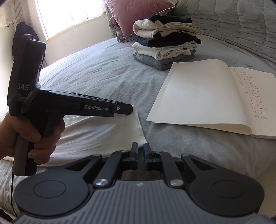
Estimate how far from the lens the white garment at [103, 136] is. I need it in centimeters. Approximately 18.2cm
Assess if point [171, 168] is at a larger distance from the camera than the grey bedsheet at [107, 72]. No
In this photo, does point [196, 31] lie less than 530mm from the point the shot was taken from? Yes
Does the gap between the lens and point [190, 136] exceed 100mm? Yes
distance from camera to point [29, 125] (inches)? Approximately 4.4in
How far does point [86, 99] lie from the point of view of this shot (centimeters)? Approximately 12.4cm
